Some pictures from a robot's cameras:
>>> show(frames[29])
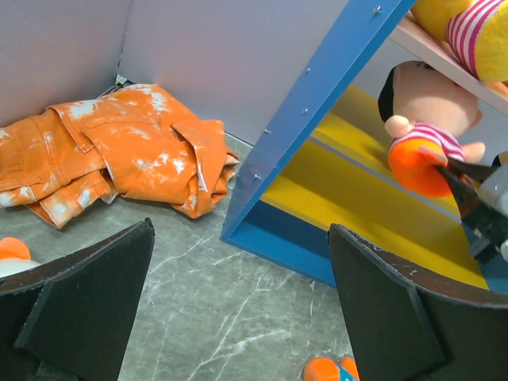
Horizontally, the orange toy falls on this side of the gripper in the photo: right
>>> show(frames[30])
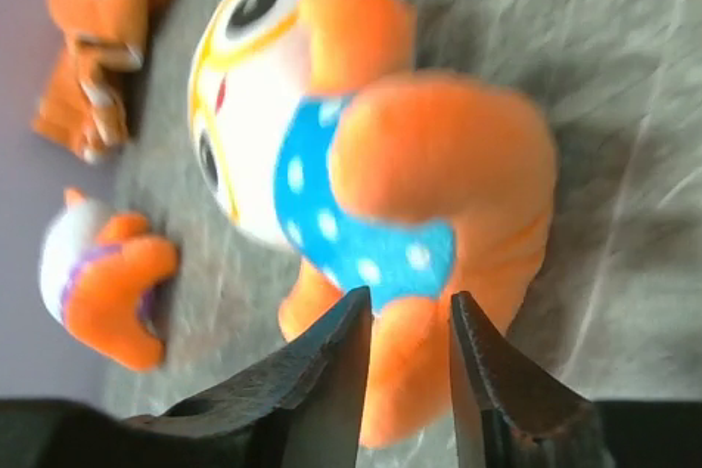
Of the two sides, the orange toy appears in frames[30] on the left.
